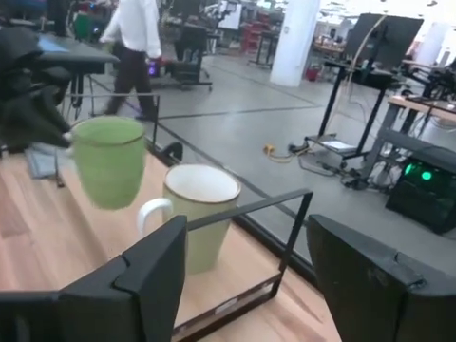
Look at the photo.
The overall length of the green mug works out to 122 mm.
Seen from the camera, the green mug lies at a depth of 360 mm.
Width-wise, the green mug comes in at 82 mm.
